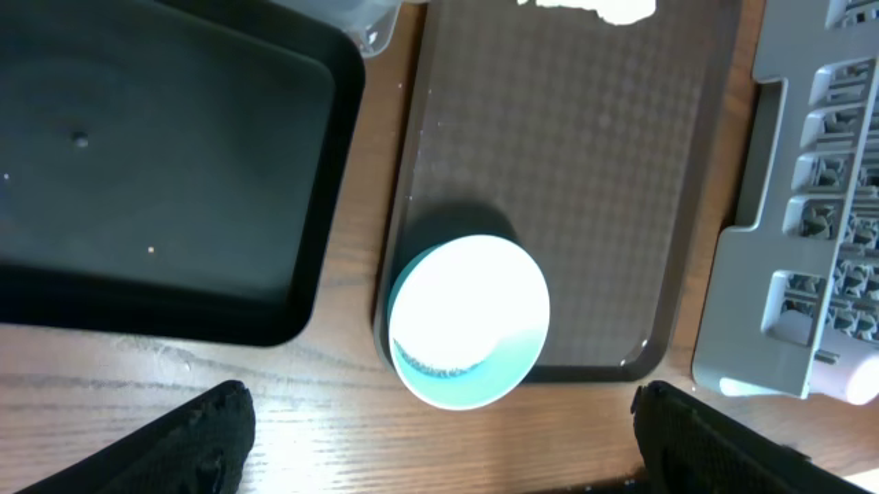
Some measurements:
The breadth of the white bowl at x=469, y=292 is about 0.116 m.
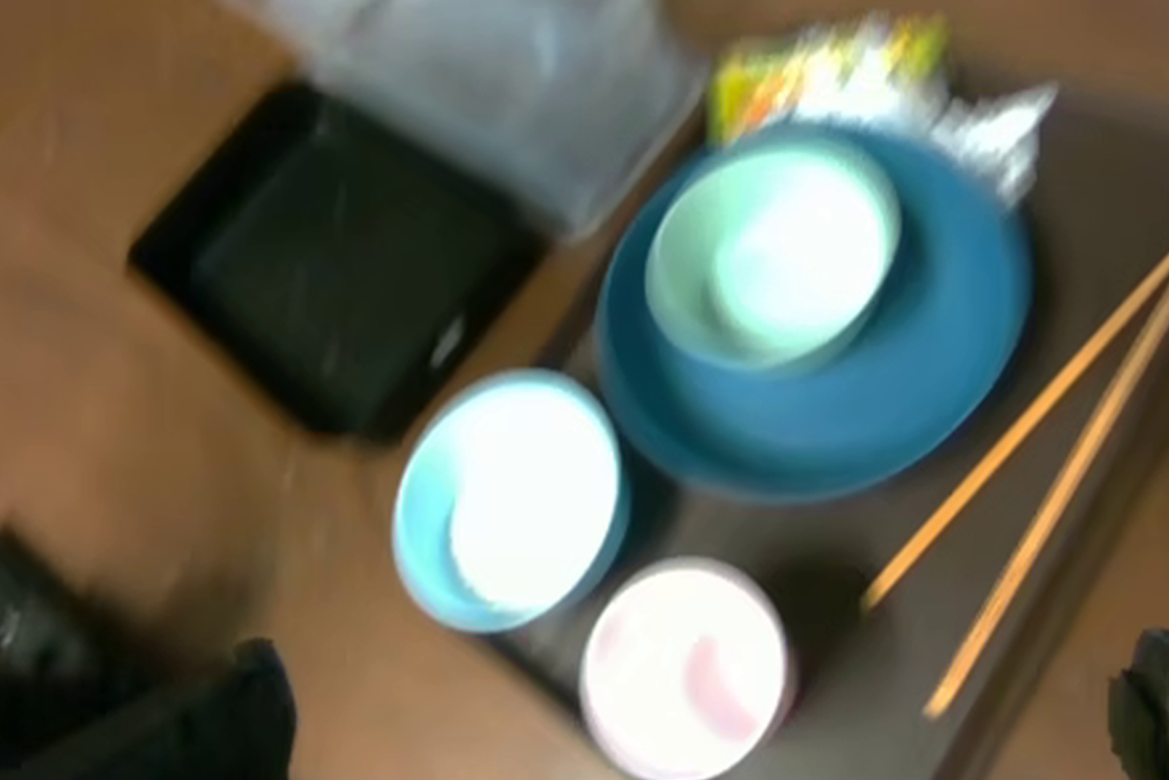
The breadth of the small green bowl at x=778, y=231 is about 0.112 m.
